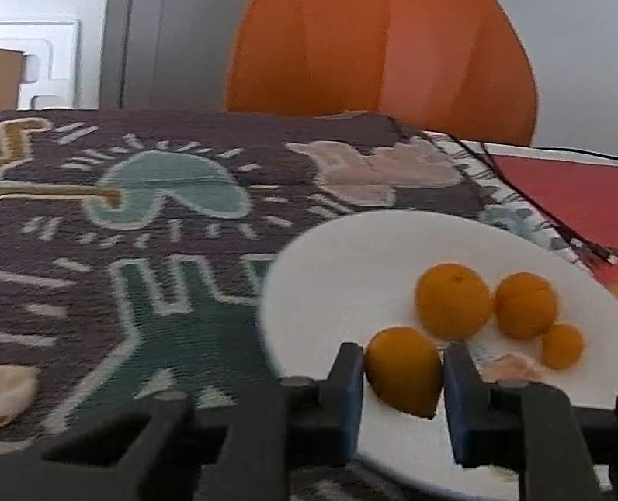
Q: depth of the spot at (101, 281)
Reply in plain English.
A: The range from the camera to the spot at (101, 281) is 30.1 cm.
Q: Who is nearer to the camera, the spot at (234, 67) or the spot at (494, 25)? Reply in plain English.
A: Between the spot at (234, 67) and the spot at (494, 25), the lens is nearest to the spot at (234, 67).
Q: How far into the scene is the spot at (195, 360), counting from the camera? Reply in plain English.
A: The camera sees the spot at (195, 360) at a depth of 26.8 cm.
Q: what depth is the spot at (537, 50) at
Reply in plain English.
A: The spot at (537, 50) is at a depth of 114.4 cm.
